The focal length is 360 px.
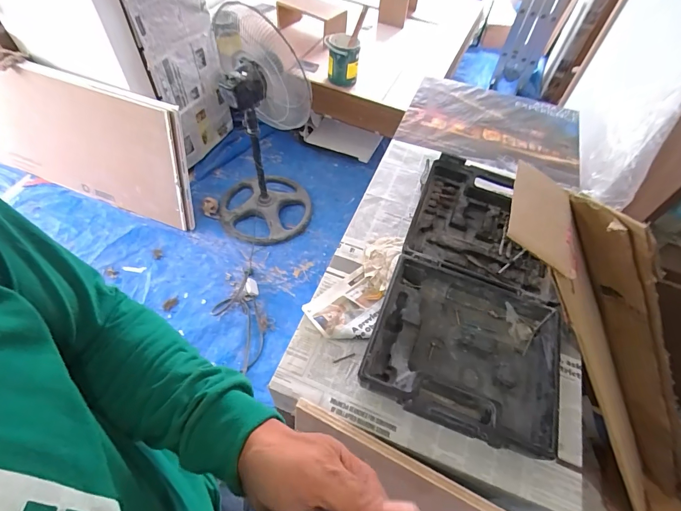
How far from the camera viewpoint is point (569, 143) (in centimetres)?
120.7

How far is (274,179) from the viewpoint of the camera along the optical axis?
2.12 m

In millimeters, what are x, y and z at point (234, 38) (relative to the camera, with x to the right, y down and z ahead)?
(-440, -899, 1509)

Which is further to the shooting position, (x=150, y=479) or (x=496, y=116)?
(x=496, y=116)

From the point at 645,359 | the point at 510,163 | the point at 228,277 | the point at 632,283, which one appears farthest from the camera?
the point at 228,277

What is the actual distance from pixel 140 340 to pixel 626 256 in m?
0.82

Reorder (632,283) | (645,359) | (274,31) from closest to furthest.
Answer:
(632,283) → (645,359) → (274,31)

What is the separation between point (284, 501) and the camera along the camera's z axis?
22.9 centimetres

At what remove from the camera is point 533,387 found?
68.0cm

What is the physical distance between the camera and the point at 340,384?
0.70 m

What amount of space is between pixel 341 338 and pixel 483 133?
87.0cm

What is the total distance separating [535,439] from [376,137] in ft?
5.58

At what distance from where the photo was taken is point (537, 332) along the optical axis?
74.2 centimetres

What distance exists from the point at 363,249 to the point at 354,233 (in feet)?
0.18

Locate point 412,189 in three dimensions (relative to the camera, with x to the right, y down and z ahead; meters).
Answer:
(0.200, -0.185, 1.014)

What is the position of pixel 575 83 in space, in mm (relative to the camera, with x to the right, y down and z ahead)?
(1285, -942, 1988)

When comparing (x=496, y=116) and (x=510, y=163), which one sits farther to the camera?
(x=496, y=116)

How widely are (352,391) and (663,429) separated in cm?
93.4

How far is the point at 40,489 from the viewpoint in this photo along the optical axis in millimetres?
195

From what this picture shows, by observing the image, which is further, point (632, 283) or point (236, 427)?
point (632, 283)

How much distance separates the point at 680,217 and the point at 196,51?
1.90 m

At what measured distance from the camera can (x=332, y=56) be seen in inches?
75.96

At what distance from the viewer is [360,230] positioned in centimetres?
91.4
